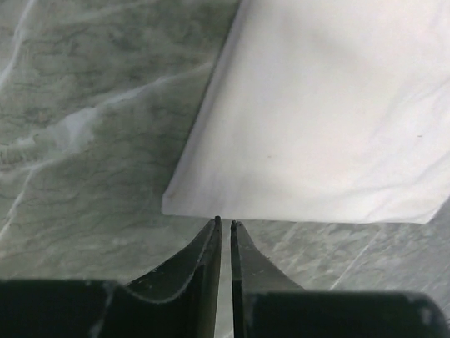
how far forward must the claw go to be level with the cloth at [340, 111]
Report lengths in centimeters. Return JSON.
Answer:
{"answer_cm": 6.3}
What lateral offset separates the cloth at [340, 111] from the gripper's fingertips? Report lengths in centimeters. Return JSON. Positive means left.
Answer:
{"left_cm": -6.0}
